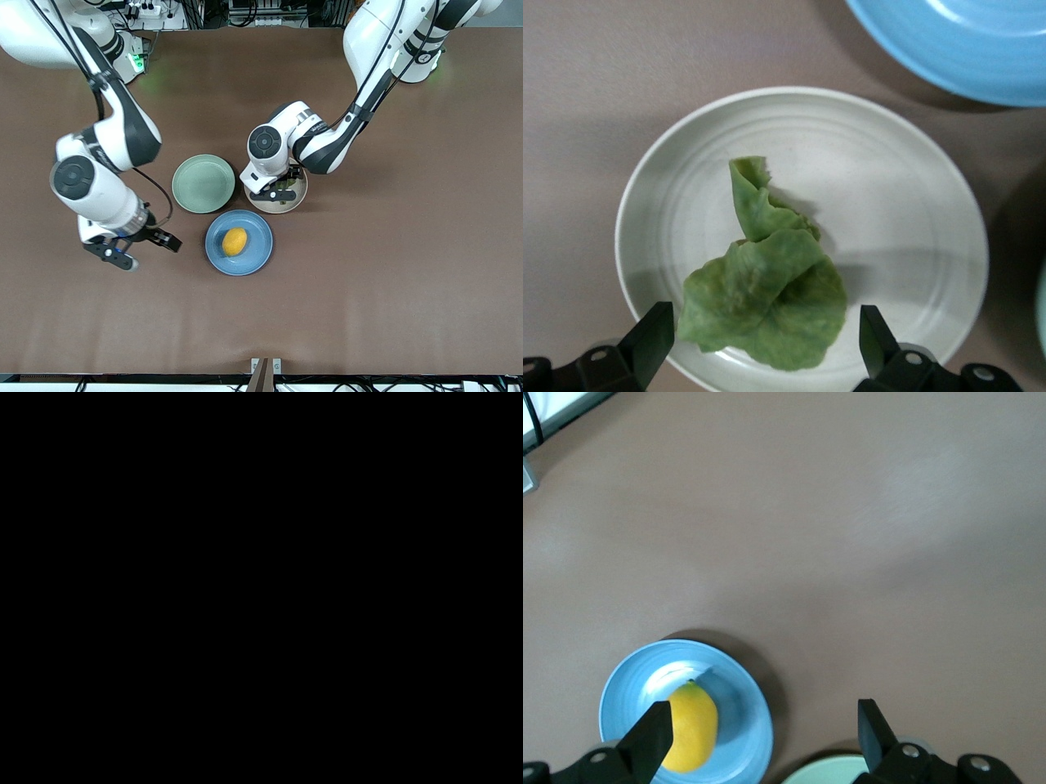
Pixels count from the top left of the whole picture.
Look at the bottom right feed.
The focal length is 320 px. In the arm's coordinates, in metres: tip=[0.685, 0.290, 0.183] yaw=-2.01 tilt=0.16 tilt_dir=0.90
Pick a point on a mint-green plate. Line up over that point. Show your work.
Mint-green plate: at (838, 772)
Where the gripper would land: (800, 632)
Gap right in the image ≈ 0.040 m
Gap up in the image ≈ -0.153 m
Image right, in the arm's axes = (cos(yaw), sin(yaw)) = (cos(-2.01), sin(-2.01)) = (-0.425, -0.905)
Image up, in the arm's axes = (-sin(yaw), cos(yaw)) = (0.905, -0.425)
Move = gap right × image right + gap up × image up = 0.040 × (-0.425, -0.905) + (-0.153) × (0.905, -0.425) = (-0.155, 0.029) m
Goal = tip + move = (0.685, 0.290) + (-0.155, 0.029) = (0.530, 0.319) m
Distance to move = √((-0.155)² + 0.029²) = 0.158 m
Lined up before moving (within 0.02 m)? 0.158 ≥ 0.02, so no
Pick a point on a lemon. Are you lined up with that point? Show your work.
Lemon: at (690, 726)
Where the gripper would land: (800, 632)
Gap right in the image ≈ -0.097 m
Gap up in the image ≈ -0.079 m
Image right, in the arm's axes = (cos(yaw), sin(yaw)) = (cos(-2.01), sin(-2.01)) = (-0.425, -0.905)
Image up, in the arm's axes = (-sin(yaw), cos(yaw)) = (0.905, -0.425)
Move = gap right × image right + gap up × image up = -0.097 × (-0.425, -0.905) + (-0.079) × (0.905, -0.425) = (-0.030, 0.121) m
Goal = tip + move = (0.685, 0.290) + (-0.030, 0.121) = (0.655, 0.411) m
Distance to move = √((-0.030)² + 0.121²) = 0.125 m
Lined up (within 0.02 m)? 0.125 ≥ 0.02, so no
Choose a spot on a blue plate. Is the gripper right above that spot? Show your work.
Blue plate: at (744, 718)
Where the gripper would land: (800, 632)
Gap right in the image ≈ -0.060 m
Gap up in the image ≈ -0.095 m
Image right, in the arm's axes = (cos(yaw), sin(yaw)) = (cos(-2.01), sin(-2.01)) = (-0.425, -0.905)
Image up, in the arm's axes = (-sin(yaw), cos(yaw)) = (0.905, -0.425)
Move = gap right × image right + gap up × image up = -0.060 × (-0.425, -0.905) + (-0.095) × (0.905, -0.425) = (-0.060, 0.095) m
Goal = tip + move = (0.685, 0.290) + (-0.060, 0.095) = (0.625, 0.385) m
Distance to move = √((-0.060)² + 0.095²) = 0.112 m
Lined up (within 0.02 m)? 0.112 ≥ 0.02, so no
